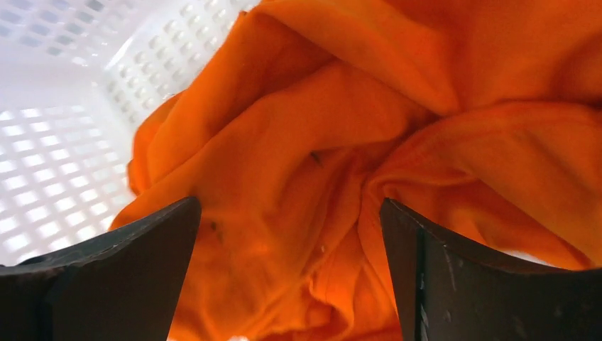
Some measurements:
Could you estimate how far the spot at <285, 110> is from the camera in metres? Approx. 0.138 m.
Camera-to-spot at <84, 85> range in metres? Approx. 0.208 m.
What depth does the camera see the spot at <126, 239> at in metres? Approx. 0.091 m.
